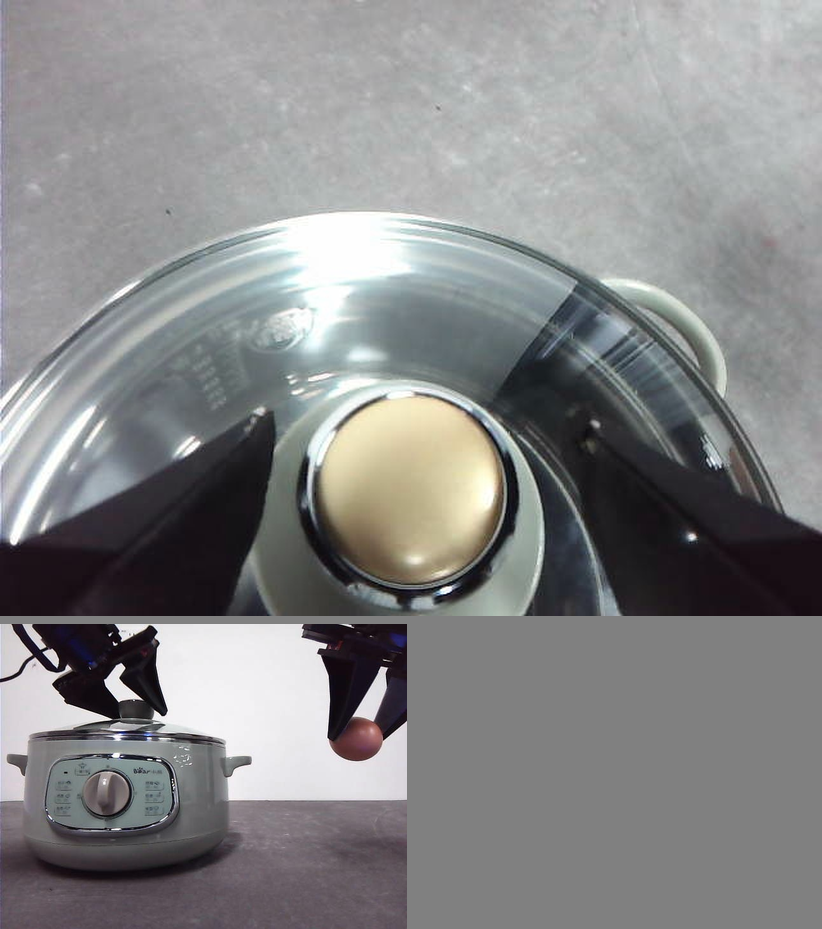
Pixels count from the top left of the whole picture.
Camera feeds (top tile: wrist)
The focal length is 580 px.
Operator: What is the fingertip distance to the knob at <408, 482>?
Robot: 16 mm
